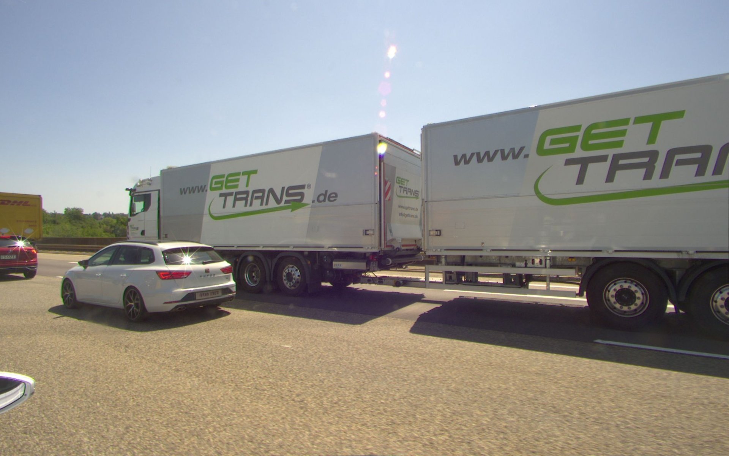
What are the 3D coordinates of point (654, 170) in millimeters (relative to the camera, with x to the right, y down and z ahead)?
(4333, -928, 5572)

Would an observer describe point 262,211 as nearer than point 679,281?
No

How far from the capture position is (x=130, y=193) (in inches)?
524

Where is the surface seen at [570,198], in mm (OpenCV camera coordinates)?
(3393, -572, 6167)

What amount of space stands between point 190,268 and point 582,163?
22.5ft

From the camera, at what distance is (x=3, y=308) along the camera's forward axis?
7.86 meters

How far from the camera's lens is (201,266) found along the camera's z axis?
6801 millimetres

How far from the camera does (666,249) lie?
5.51m

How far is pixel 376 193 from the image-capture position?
8.07 metres

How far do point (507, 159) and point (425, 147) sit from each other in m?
1.58

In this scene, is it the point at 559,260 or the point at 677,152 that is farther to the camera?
the point at 559,260

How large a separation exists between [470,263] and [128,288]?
6482mm

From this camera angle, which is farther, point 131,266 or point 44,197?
point 44,197

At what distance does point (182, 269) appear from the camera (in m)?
6.53

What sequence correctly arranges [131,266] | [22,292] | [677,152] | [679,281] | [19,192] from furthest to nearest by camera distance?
[19,192] → [22,292] → [131,266] → [679,281] → [677,152]

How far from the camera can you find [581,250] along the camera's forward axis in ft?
19.9

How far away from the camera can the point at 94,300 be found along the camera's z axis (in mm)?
7450

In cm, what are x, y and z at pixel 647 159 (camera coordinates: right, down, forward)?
(426, -110, 562)

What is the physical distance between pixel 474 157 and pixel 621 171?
2.32 m

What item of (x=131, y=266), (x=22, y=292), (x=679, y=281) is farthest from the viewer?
(x=22, y=292)

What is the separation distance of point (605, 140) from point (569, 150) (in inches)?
19.9

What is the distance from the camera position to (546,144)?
6.34 m

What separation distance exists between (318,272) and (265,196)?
97.2 inches
